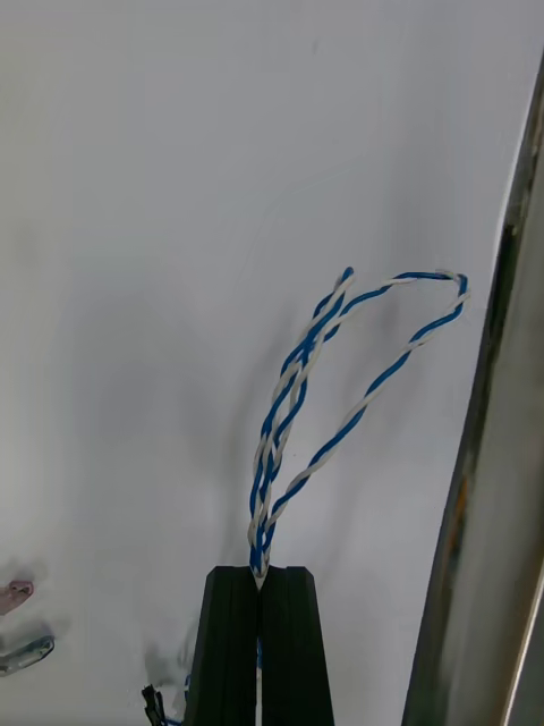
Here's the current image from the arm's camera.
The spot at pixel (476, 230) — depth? approximately 10.6 cm
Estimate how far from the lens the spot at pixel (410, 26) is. approximately 9.5 cm
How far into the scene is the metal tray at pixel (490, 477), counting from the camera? approximately 11.6 cm
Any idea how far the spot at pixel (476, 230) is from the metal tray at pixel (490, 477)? approximately 6.3 cm
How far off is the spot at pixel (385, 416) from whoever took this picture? approximately 12.0 cm
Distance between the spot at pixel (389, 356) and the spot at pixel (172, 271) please approximately 5.9 cm
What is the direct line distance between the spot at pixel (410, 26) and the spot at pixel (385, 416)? approximately 9.0 cm
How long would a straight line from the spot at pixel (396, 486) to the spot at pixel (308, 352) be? approximately 4.7 cm
